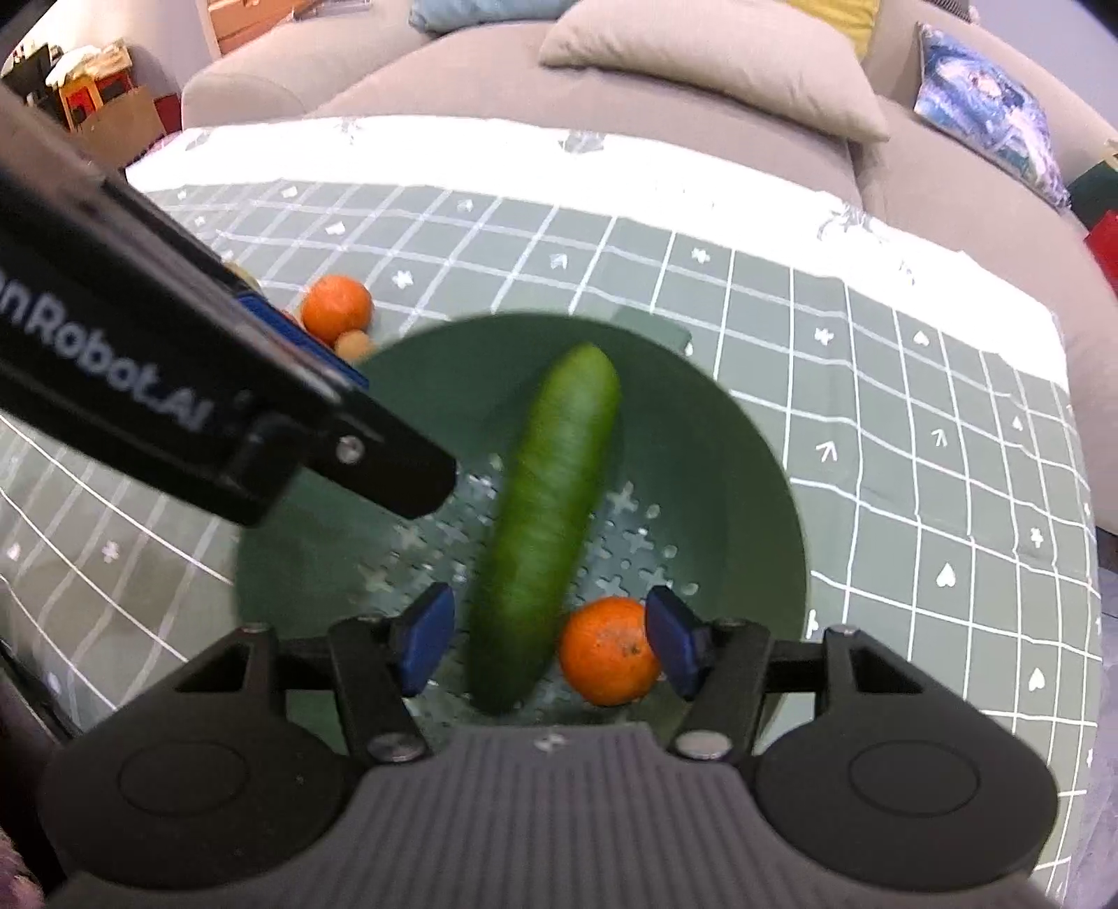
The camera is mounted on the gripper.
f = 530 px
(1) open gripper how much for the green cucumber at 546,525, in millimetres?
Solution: 37mm.
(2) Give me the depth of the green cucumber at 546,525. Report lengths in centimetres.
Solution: 20cm.
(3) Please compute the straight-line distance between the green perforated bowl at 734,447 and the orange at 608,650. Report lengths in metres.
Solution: 0.09m.
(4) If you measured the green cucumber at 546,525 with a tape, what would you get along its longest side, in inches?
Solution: 6in.
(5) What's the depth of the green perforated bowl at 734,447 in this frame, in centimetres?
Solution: 19cm.
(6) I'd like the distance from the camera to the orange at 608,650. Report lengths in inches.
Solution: 7in.
